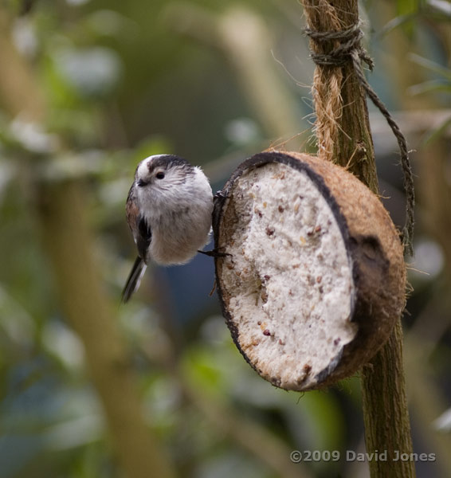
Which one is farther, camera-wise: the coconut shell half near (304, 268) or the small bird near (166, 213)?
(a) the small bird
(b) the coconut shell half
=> (a) the small bird
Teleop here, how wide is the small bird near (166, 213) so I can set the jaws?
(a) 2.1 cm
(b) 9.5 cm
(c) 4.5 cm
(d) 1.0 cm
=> (c) 4.5 cm
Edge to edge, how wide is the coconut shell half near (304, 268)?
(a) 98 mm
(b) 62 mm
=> (a) 98 mm
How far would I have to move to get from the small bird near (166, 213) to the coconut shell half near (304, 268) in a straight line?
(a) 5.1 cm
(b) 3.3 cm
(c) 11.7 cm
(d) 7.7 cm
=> (c) 11.7 cm
